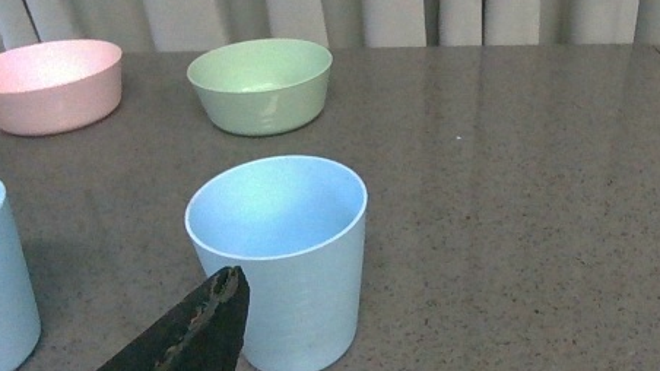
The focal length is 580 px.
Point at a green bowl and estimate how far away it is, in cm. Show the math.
Position in the image: (273, 102)
Edge pixels: (200, 97), (328, 76)
Span in the image = √((328 − 200)² + (97 − 76)²) = 130 px
Physical span ≈ 10.1 cm
Depth = focal length × physical span ÷ span in the image = 580 × 10.1 ÷ 130 = 45.1 cm
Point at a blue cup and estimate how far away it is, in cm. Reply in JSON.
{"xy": [282, 219], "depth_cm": 29.0}
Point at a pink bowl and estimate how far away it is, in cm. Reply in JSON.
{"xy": [69, 92], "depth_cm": 45.8}
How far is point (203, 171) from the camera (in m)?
0.427
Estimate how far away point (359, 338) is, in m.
0.291
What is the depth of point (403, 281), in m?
0.326
